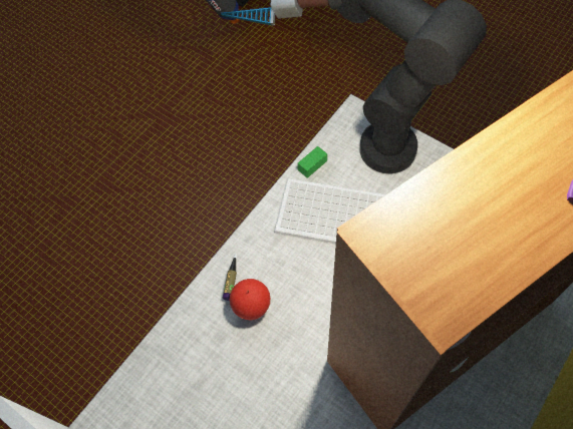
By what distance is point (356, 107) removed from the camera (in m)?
1.444

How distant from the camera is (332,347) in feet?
3.447

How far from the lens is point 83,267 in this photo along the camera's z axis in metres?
2.019

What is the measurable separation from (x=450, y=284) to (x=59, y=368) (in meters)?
1.539

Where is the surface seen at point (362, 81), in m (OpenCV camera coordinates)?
(0.290, -0.505, 2.333)

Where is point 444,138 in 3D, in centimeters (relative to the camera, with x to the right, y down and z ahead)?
(56.5, -27.1, 219.8)

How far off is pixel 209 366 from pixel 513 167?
70.8cm

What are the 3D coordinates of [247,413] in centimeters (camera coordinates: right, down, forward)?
(-7.1, 36.2, 113.2)

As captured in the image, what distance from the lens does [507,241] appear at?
665 mm

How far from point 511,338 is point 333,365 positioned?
0.347 meters

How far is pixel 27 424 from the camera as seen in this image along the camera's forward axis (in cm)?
88.1

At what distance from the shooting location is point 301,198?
4.317 ft

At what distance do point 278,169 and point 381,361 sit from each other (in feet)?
4.583

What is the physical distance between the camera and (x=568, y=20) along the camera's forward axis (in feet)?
8.001

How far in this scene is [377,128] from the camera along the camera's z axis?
124.6cm

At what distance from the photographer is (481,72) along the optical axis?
2.332 meters

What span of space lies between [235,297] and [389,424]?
0.362 m
